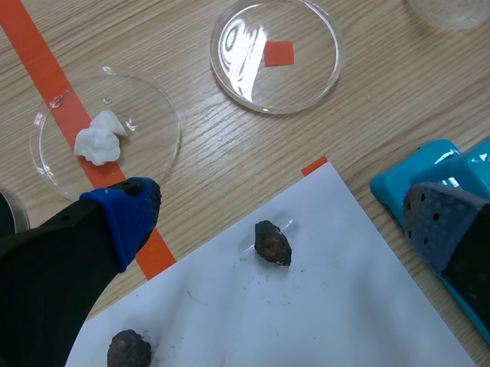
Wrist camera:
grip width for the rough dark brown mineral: 2.0 cm.
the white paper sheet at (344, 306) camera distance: 18.0 cm.
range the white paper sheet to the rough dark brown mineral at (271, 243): 6.0 cm.
